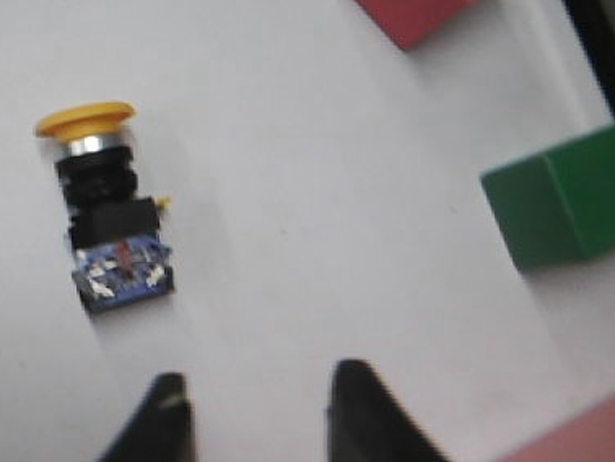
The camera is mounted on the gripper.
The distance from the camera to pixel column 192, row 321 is 0.331 m.
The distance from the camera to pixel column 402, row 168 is 0.367 m.
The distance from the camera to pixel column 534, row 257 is 0.364 m.
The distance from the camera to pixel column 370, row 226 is 0.359 m.
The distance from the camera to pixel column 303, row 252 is 0.349 m.
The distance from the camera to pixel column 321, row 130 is 0.356 m.
